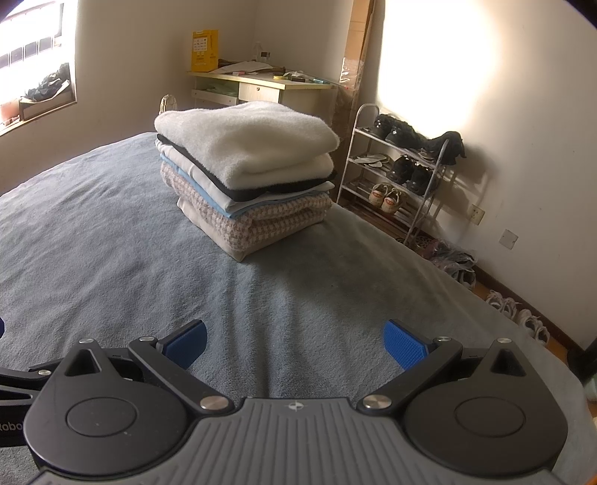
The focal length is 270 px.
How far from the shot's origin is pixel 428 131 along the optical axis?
115.8 cm

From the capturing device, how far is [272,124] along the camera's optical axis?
1.224 feet

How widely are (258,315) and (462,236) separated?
1.289 meters

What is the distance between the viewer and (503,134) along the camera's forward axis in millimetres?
913

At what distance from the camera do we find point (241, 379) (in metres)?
0.300

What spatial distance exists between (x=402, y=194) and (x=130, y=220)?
46.41 inches

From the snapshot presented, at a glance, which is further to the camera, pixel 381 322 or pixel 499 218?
pixel 499 218

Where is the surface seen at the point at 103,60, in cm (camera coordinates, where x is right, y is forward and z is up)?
(-106.1, 95.9, 108.0)

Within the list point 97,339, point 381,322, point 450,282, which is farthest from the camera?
point 450,282

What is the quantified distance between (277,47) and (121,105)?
0.998 m

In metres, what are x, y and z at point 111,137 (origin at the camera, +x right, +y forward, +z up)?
(-1.077, 1.251, 0.692)

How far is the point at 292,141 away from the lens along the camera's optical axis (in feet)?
1.245

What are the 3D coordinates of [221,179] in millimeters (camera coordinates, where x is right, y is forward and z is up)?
(-94, 329, 96)

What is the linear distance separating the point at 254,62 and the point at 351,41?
62.3cm

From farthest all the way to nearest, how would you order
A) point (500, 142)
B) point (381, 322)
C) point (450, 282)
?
1. point (500, 142)
2. point (450, 282)
3. point (381, 322)

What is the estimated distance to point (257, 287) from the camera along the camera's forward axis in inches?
16.14

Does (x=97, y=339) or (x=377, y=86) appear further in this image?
(x=377, y=86)

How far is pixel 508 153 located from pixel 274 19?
153.5cm

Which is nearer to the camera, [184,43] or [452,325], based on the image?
[452,325]

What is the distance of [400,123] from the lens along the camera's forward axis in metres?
1.045

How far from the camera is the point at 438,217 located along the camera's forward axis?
1.324 m

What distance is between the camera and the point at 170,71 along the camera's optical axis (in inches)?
50.38

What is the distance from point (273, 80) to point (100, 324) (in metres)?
1.251
